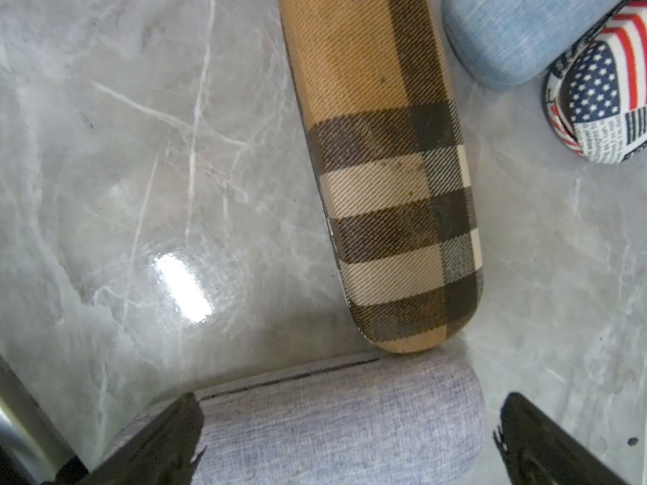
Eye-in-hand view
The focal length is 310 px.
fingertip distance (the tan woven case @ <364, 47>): 11.5 centimeters
